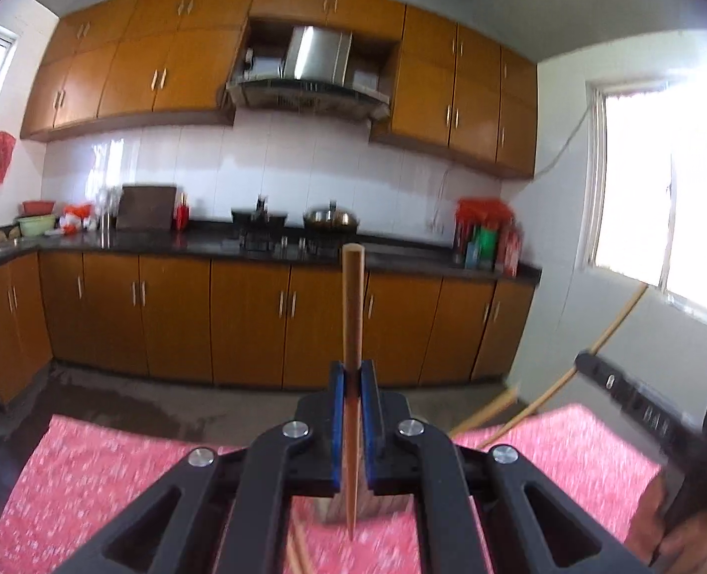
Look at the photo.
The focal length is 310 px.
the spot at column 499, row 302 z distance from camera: 1.72 m
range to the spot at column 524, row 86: 1.59 m
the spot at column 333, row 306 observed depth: 1.48 m
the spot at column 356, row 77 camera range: 1.70 m
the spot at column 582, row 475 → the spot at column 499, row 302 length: 1.43 m
